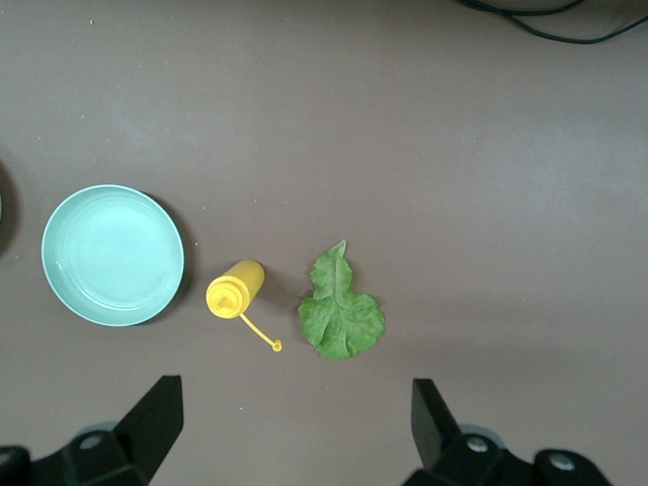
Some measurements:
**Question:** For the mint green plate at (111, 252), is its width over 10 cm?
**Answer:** yes

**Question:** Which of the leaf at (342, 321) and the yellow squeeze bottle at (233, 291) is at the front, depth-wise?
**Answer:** The yellow squeeze bottle sits closer.

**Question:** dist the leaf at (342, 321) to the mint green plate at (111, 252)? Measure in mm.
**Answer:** About 345 mm apart.

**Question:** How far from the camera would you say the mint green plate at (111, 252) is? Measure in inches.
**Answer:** About 22.0 in from the camera.

